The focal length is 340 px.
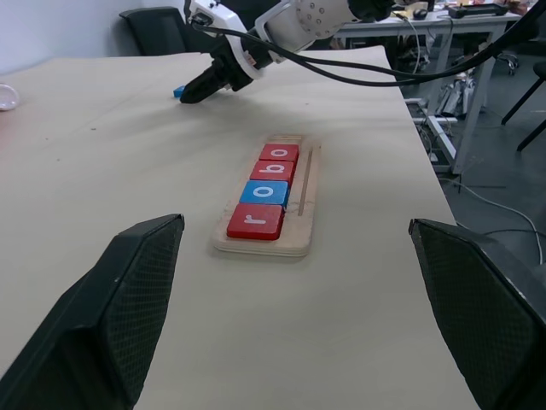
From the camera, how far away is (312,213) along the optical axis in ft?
0.73

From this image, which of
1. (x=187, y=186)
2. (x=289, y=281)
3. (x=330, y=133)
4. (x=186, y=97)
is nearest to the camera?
(x=289, y=281)

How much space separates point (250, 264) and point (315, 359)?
71 millimetres

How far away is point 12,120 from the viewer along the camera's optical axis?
0.45 metres

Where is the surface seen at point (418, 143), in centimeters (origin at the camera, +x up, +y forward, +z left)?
(5.9, 31.3, -13.7)

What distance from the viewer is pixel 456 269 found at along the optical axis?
7.7 cm

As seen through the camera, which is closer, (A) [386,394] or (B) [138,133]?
(A) [386,394]

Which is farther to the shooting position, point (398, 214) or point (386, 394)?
point (398, 214)

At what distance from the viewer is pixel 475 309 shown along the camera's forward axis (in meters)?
0.07

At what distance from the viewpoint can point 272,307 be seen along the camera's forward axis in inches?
6.73

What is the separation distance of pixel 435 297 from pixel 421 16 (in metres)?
1.36

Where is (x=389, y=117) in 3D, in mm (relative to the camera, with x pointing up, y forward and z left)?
(99, 367, -128)

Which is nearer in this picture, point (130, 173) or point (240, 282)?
point (240, 282)

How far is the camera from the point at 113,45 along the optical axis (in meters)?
1.05

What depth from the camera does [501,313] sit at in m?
0.06

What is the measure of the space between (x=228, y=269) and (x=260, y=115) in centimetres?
23.9

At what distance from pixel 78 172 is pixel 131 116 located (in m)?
0.14

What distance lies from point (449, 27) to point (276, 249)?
131.1 cm

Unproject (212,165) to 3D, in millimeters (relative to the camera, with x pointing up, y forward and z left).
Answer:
(38, 303, 54)

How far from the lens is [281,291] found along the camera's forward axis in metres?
0.18

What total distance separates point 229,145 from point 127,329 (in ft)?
0.93

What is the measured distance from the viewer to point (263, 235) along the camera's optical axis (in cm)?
20.3

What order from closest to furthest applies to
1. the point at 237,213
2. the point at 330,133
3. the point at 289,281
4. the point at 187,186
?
the point at 289,281, the point at 237,213, the point at 187,186, the point at 330,133
